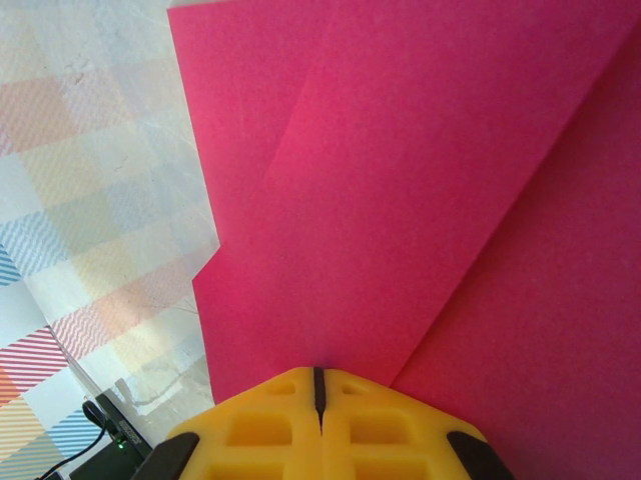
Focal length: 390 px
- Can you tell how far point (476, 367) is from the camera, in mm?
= 61
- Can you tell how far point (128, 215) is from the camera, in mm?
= 137
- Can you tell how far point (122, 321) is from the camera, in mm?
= 221
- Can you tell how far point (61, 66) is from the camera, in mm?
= 119
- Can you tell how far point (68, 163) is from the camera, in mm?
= 158
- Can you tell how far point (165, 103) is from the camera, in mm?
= 88
